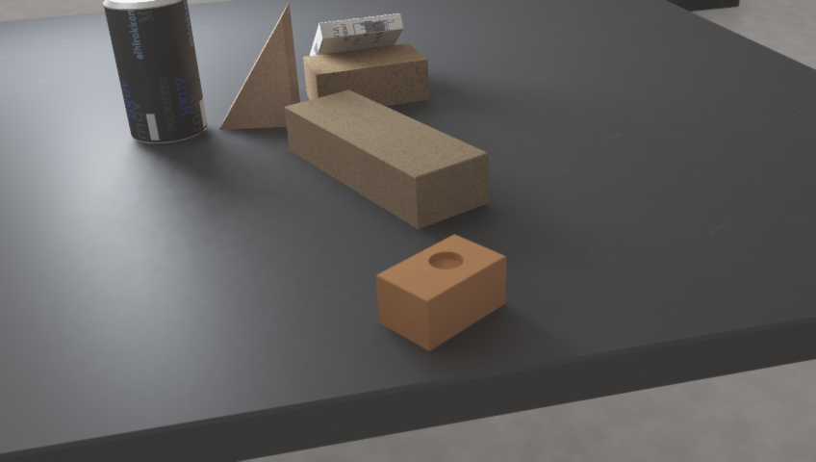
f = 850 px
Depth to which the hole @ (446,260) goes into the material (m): 0.005 meters
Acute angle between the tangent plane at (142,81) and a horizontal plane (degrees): 90 degrees
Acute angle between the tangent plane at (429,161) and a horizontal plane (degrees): 0 degrees
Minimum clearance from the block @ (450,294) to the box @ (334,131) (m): 0.068 meters
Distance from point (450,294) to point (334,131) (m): 0.226 meters
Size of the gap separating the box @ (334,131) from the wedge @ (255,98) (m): 0.048 meters
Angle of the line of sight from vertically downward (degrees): 62 degrees
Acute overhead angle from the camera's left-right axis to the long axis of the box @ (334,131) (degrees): 55 degrees
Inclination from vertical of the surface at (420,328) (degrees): 0 degrees
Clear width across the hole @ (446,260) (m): 0.020 meters
